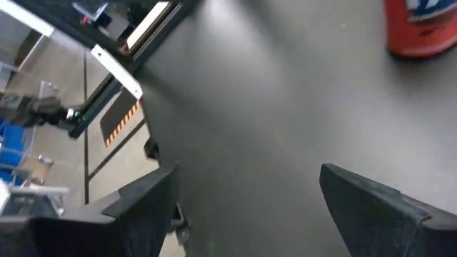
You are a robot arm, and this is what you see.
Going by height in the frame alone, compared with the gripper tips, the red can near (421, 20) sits higher.
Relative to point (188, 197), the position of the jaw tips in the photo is higher.
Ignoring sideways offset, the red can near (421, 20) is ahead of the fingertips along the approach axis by 0.13 metres.
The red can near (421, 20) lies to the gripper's right.
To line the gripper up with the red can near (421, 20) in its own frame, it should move 0.16 metres to the right and 0.08 metres up.
